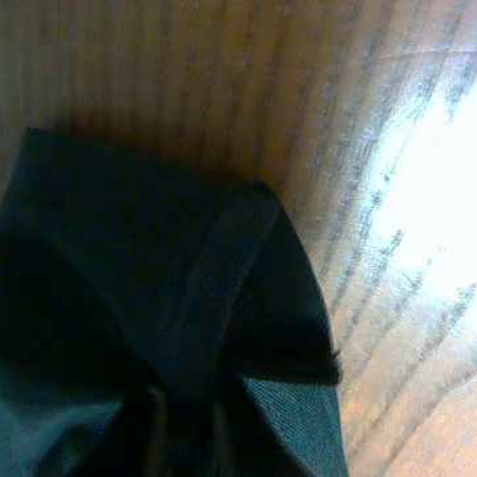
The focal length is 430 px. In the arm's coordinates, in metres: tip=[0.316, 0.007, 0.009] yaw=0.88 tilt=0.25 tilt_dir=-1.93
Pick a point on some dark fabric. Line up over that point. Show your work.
Dark fabric: at (146, 369)
Going straight down, the gripper lands at: (184, 394)
Offset right in the image ~ -0.007 m
Offset up in the image ~ 0.010 m
Image right, in the arm's axes = (cos(yaw), sin(yaw)) = (cos(0.88), sin(0.88)) = (0.637, 0.771)
Image up, in the arm's axes = (-sin(yaw), cos(yaw)) = (-0.771, 0.637)
Move = offset right * image right + offset up * image up = -0.007 * (0.637, 0.771) + 0.010 * (-0.771, 0.637) = (-0.012, 0.001) m
Target = tip + move = (0.316, 0.007) + (-0.012, 0.001) = (0.304, 0.008) m
Distance to move = sqrt((-0.012)**2 + 0.001**2) = 0.012 m
Lined up before the move (within 0.02 m)? 0.012 < 0.02, so yes
